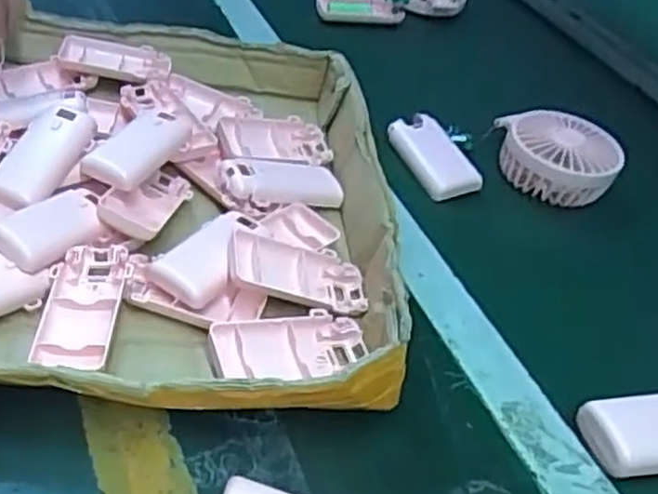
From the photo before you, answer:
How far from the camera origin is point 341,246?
53.2cm

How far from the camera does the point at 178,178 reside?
55.3cm

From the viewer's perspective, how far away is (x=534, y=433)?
47.4cm

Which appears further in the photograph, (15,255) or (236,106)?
(236,106)

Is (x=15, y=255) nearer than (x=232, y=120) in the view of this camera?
Yes

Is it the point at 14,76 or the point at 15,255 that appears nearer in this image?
the point at 15,255

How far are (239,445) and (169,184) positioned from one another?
0.221 metres

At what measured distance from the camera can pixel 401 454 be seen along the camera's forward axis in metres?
0.437

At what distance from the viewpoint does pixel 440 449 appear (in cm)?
45.0

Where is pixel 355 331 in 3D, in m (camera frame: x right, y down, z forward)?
(0.013, 0.051, 0.460)

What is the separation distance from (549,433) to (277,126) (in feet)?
0.997

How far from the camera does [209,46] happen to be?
0.660m

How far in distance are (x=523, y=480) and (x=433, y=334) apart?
107 millimetres

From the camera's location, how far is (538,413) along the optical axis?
48.6 cm

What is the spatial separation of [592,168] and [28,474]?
19.54 inches

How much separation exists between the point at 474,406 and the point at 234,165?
0.232 m

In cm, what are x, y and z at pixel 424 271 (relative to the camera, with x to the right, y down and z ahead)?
(6.3, 1.7, 56.1)

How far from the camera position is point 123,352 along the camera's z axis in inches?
16.43

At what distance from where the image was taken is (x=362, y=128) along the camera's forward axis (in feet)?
1.945

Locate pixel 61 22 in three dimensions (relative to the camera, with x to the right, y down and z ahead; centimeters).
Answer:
(-23.7, -20.1, 62.2)

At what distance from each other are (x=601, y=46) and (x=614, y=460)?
713 mm
